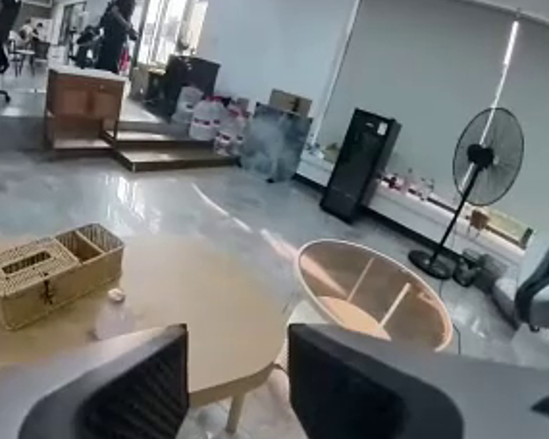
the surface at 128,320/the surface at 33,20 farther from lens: The surface at 33,20.
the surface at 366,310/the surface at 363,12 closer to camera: The surface at 366,310.
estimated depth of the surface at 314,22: 3.1 m.
